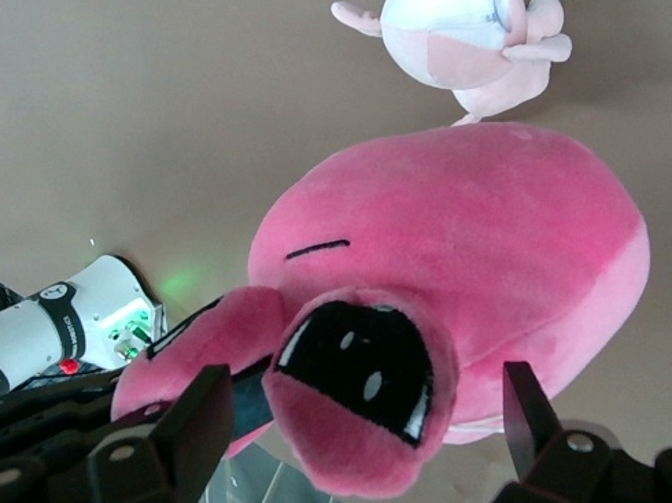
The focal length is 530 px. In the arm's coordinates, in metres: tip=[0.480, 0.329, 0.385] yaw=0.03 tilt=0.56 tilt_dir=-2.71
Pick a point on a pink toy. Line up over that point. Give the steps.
Pink toy: at (436, 256)
Where the gripper would land: (367, 377)
Error right in the image ~ 0.007 m
Error up in the image ~ 0.028 m
Image right, in the arm's axes = (cos(yaw), sin(yaw)) = (cos(0.03), sin(0.03)) = (1.000, 0.030)
Image up, in the arm's axes = (-sin(yaw), cos(yaw)) = (-0.030, 1.000)
Move = error right * image right + error up * image up = 0.007 * (1.000, 0.030) + 0.028 * (-0.030, 1.000) = (0.006, 0.028) m
New position = tip + move = (0.480, 0.329) + (0.006, 0.028) = (0.486, 0.357) m
Length of the move = sqrt(0.006**2 + 0.028**2) = 0.029 m
Lined up before moving (within 0.02 m)? 0.029 >= 0.02, so no
